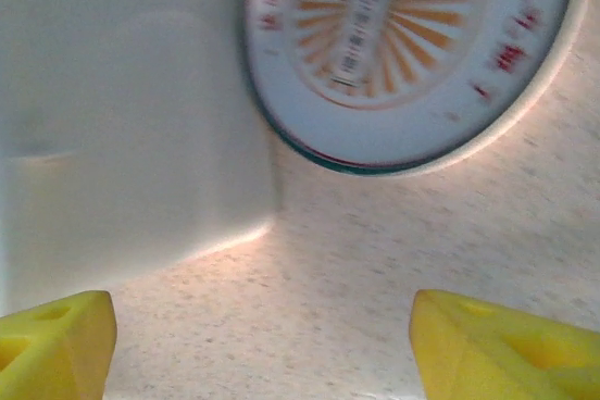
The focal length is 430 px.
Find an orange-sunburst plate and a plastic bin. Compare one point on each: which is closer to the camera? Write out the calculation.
Orange-sunburst plate: at (412, 25), depth ≈ 22.4 cm
Plastic bin: at (91, 107), depth ≈ 17.9 cm
Depths: 17.9 < 22.4
Closer: plastic bin
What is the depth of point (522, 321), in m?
0.074
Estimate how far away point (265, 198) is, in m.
0.277
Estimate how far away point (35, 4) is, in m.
0.165
